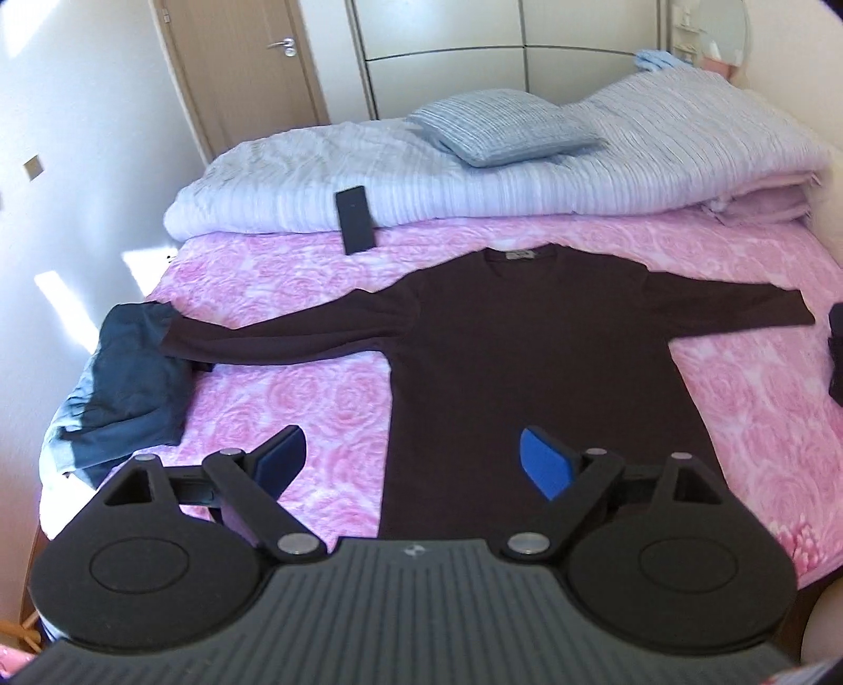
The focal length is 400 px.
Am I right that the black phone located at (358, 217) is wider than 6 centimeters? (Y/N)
Y
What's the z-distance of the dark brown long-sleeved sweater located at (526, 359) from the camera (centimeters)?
It's about 62 centimeters away.
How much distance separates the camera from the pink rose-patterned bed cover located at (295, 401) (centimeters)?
63 centimeters from the camera.
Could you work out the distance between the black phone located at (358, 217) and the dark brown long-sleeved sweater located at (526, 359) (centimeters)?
Estimated: 52 centimeters.
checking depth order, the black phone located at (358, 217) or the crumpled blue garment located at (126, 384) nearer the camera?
The crumpled blue garment.
